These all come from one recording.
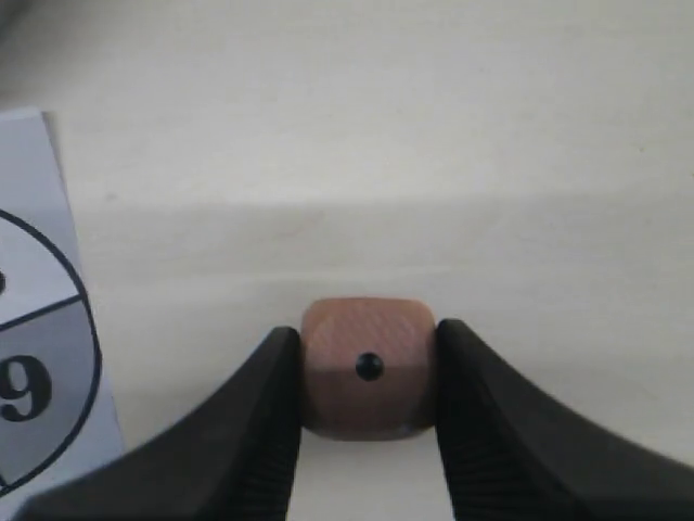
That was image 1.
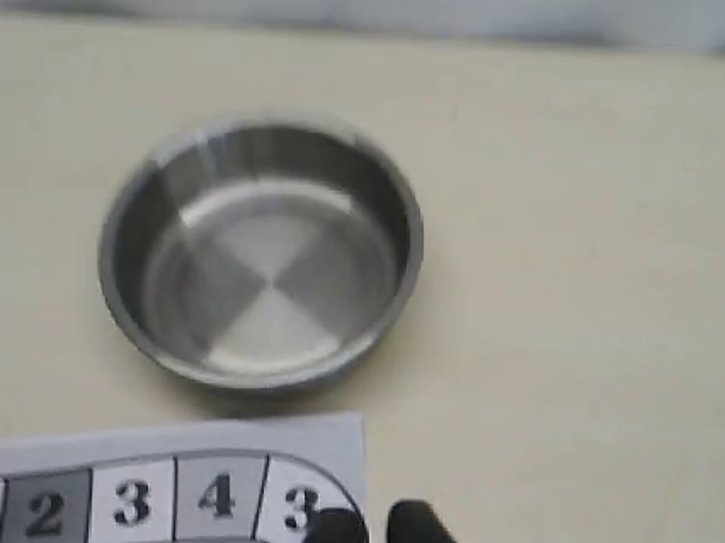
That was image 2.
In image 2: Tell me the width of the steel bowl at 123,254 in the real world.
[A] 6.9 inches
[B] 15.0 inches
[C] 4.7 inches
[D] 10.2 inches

[A] 6.9 inches

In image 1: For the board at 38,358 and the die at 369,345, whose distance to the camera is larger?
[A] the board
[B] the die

[A] the board

